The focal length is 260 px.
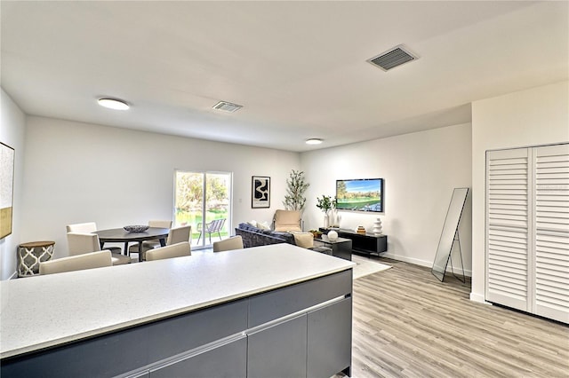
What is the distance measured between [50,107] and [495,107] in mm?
6435

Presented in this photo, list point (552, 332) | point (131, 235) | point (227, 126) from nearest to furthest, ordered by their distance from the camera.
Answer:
1. point (552, 332)
2. point (131, 235)
3. point (227, 126)

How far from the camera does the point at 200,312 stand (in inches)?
50.1

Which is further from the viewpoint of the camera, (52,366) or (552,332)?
(552,332)

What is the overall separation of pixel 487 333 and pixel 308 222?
17.6 feet

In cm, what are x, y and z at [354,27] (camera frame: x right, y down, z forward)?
(54, -124, 197)

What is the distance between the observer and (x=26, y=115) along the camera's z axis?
437 centimetres

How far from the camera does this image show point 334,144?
6695 mm

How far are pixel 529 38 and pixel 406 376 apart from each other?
9.57ft

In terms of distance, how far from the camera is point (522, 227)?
310cm

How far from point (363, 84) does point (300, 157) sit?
5224 mm

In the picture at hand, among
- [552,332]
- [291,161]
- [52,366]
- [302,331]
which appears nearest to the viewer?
[52,366]

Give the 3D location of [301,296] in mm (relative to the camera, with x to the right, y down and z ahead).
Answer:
(114, 710, 1681)

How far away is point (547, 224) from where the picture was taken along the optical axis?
2.93 meters

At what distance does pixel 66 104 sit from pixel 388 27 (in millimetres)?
4450

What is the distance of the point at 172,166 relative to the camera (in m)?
5.86

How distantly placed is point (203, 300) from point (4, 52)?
304cm

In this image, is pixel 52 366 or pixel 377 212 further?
pixel 377 212

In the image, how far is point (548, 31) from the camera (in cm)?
201

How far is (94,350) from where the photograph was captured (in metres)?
1.02

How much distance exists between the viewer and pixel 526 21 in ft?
6.23

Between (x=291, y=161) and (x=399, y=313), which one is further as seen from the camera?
(x=291, y=161)

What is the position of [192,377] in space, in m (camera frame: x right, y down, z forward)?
(-0.45, 0.92, 1.25)
